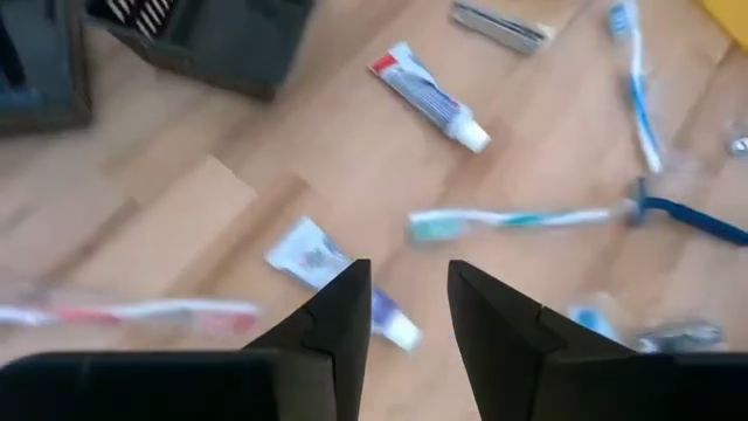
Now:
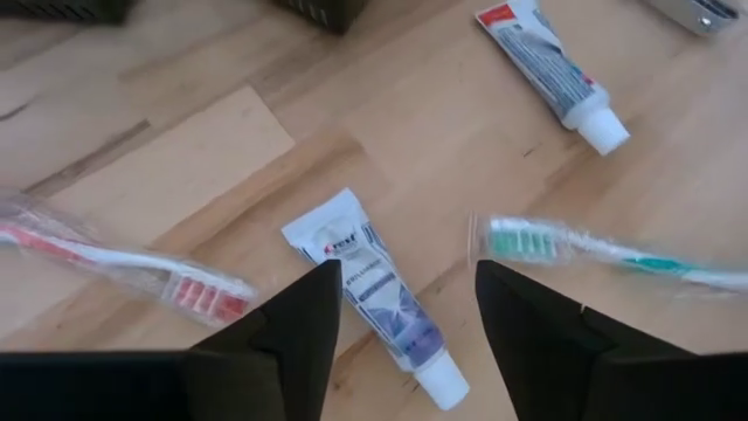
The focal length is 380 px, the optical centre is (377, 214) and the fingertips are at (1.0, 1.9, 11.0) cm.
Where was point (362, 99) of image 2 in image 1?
[299, 147]
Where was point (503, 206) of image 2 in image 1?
[417, 203]
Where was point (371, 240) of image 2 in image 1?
[331, 249]
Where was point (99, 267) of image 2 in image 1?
[133, 318]
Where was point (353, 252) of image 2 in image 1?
[321, 261]
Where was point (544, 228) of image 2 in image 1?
[447, 214]
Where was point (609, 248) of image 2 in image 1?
[493, 216]
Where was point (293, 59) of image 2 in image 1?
[238, 126]
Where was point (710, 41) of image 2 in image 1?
[532, 57]
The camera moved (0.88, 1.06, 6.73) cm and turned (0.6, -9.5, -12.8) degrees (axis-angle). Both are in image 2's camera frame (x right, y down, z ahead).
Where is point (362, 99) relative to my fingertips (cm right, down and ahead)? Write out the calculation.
Match in image 1: (299, 147)
Lens distortion: small
Without the rotation = (299, 147) rotated by (-0.6, 9.5, 12.8) degrees = (379, 144)
Disparity in y = 144 - 99 = 45 px
Pixels from centre = 144 - 214 = -70 px
Depth = (focal length * move down - pixels from centre * move ahead) / disparity = (380 * 1.06 - (-70) * 6.73) / 45 = (402.8 - (-471.1)) / 45 = 873.9 / 45 = 19.4 cm
Right of the camera = (x - centre x) * depth / focal length = (362 - 377) * 19.4 / 380 = -0.8 cm
Down from the camera = (y - centre y) * depth / focal length = (99 - 214) * 19.4 / 380 = -5.9 cm
From the fingertips = (right, down, depth) - fingertips = (-0.8, -5.9, 19.4) - (1.0, 1.9, 11.0) = (-1.8, -7.8, 8.4) cm
If I closed now, would that point be between the fingertips? no
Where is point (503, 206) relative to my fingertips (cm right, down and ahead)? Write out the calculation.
Match in image 1: (417, 203)
Lens distortion: small
Without the rotation = (417, 203) rotated by (-0.6, 9.5, 12.8) degrees = (483, 223)
Disparity in x = 483 - 503 = -20 px
Pixels from centre = 483 - 377 = 106 px
Depth = (focal length * move right - pixels from centre * move ahead) / disparity = (380 * 0.88 - 106 * 6.73) / (-20) = (334.4 - 713.38) / (-20) = -378.98 / (-20) = 18.9 cm
Right of the camera = (x - centre x) * depth / focal length = (503 - 377) * 18.9 / 380 = 6.3 cm
Down from the camera = (y - centre y) * depth / focal length = (206 - 214) * 18.9 / 380 = -0.4 cm
From the fingertips = (right, down, depth) - fingertips = (6.3, -0.4, 18.9) - (1.0, 1.9, 11.0) = (5.3, -2.3, 7.9) cm
If I closed now, would that point be between the fingertips? no
